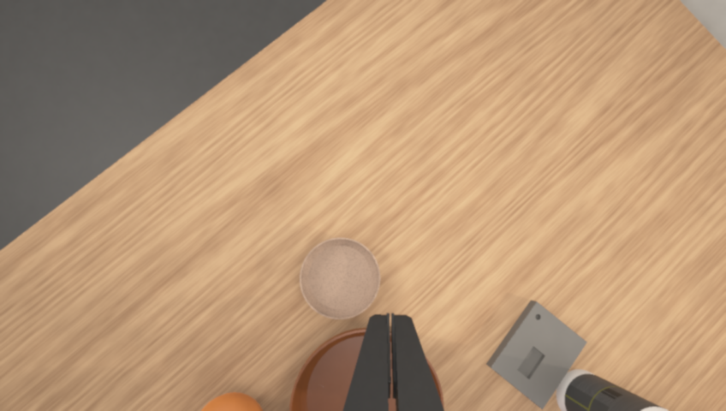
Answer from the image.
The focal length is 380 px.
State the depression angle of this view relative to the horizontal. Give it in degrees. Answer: approximately 82°
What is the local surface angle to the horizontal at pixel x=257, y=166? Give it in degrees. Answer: approximately 0°
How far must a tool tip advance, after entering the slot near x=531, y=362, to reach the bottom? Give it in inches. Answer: approximately 0.2 inches
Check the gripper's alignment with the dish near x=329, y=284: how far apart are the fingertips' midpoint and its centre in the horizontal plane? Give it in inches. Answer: approximately 0.5 inches
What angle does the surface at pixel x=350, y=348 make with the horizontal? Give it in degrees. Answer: approximately 0°
